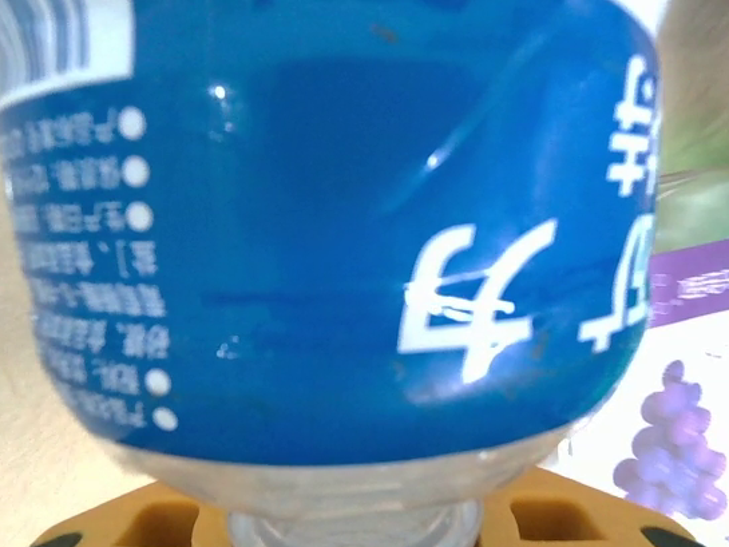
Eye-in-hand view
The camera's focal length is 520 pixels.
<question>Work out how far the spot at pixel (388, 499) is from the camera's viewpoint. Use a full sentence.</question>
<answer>From where the picture was taken, the spot at pixel (388, 499) is about 54 mm away.</answer>
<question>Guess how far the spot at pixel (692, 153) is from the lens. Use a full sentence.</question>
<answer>The spot at pixel (692, 153) lies at roughly 167 mm from the camera.</answer>
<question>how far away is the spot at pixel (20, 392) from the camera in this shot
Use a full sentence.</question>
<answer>The distance between the lens and the spot at pixel (20, 392) is 127 mm.</answer>
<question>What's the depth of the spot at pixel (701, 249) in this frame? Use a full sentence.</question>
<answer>From the viewpoint of this photo, the spot at pixel (701, 249) is 119 mm away.</answer>
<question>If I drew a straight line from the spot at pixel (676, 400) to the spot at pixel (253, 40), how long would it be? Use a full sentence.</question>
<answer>The 3D distance between the spot at pixel (676, 400) and the spot at pixel (253, 40) comes to 124 mm.</answer>
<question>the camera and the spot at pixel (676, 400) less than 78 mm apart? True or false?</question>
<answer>False.</answer>
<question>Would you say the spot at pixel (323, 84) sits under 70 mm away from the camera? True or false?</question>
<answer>True.</answer>
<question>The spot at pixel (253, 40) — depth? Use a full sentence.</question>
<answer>The camera is separated from the spot at pixel (253, 40) by 45 mm.</answer>
